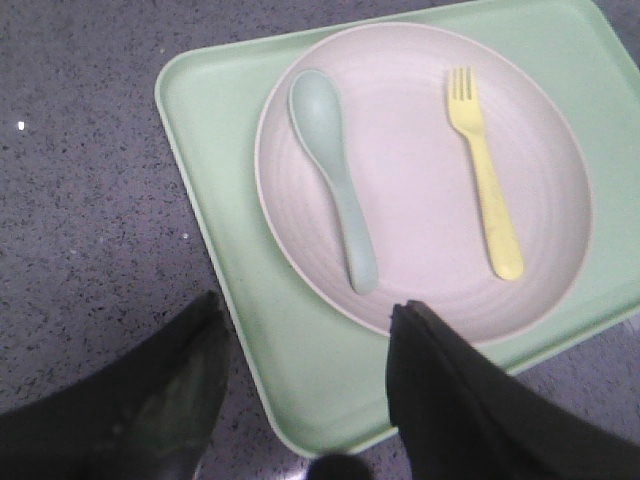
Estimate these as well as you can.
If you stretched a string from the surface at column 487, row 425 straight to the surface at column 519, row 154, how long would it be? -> 32.4 cm
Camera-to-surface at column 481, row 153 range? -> 34.7 cm
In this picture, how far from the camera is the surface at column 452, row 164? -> 35.1 cm
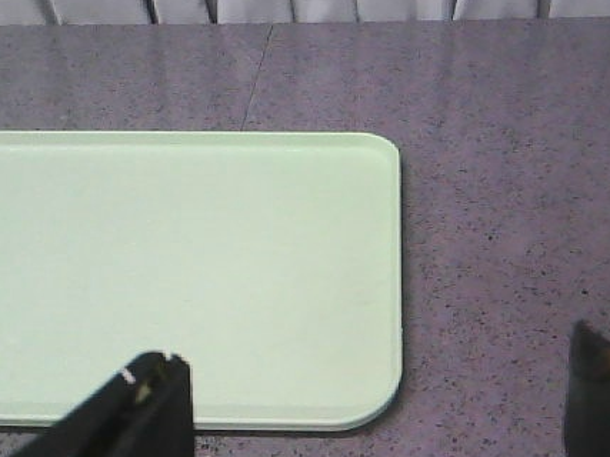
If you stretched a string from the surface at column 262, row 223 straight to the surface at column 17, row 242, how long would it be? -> 15.8 cm
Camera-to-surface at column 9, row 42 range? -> 73.6 cm
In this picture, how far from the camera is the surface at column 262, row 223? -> 47.9 cm
